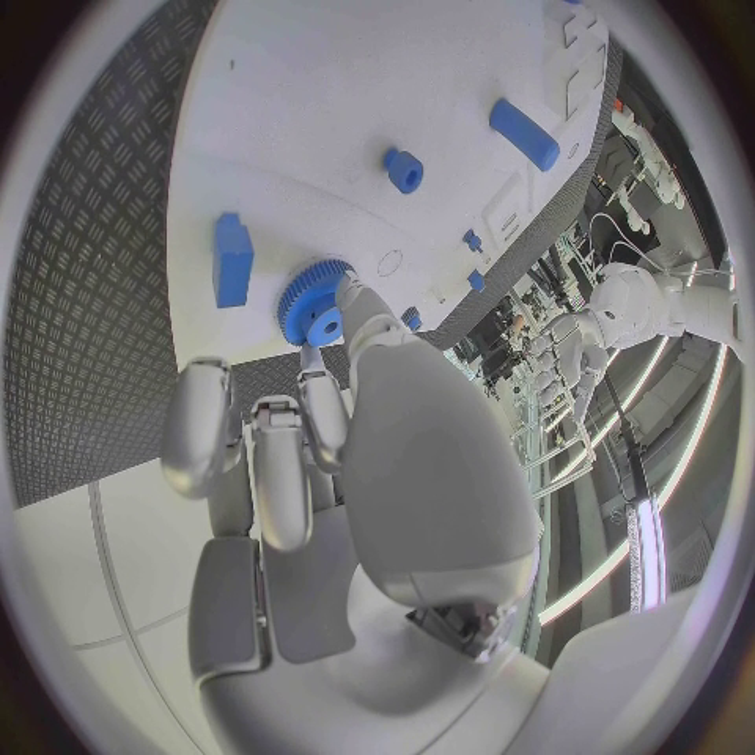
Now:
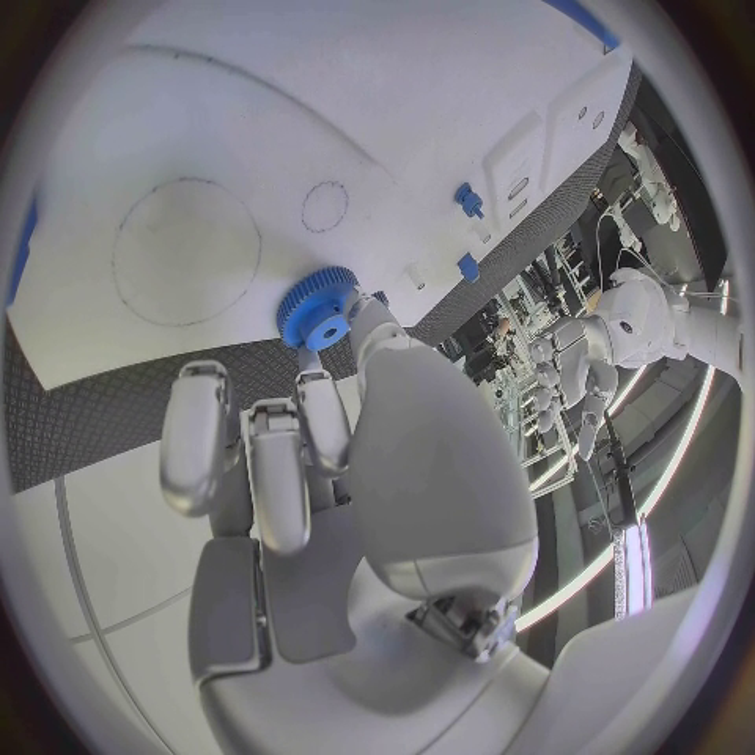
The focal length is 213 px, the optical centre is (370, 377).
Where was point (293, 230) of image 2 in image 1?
[370, 277]
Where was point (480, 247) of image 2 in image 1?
[484, 265]
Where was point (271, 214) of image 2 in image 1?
[361, 270]
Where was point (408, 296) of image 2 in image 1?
[433, 309]
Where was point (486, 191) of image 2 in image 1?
[485, 230]
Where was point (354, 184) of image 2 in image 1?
[405, 249]
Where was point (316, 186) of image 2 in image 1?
[386, 254]
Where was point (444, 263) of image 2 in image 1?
[457, 280]
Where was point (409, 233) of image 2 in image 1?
[433, 268]
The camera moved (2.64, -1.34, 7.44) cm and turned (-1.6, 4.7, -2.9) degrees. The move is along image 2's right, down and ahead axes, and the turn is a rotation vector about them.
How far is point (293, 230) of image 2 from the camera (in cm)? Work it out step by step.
Same point in image 1: (370, 277)
Lens distortion: too large to triangulate
Depth ≈ 8.8 cm
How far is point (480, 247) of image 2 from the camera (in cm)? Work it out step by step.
Same point in image 1: (484, 265)
Lens distortion: too large to triangulate
Depth ≈ 22.5 cm
